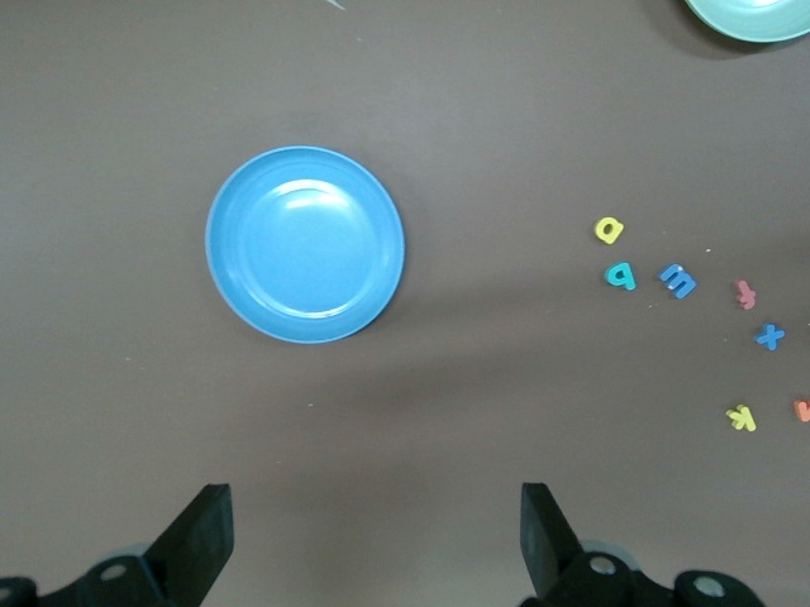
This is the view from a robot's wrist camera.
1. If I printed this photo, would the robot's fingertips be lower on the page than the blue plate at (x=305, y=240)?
Yes.
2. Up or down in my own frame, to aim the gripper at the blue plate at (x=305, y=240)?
Up.
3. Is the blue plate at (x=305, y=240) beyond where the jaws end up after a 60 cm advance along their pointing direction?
No.
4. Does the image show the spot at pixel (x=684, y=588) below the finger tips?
Yes.
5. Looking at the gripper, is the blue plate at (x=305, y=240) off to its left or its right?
Left.
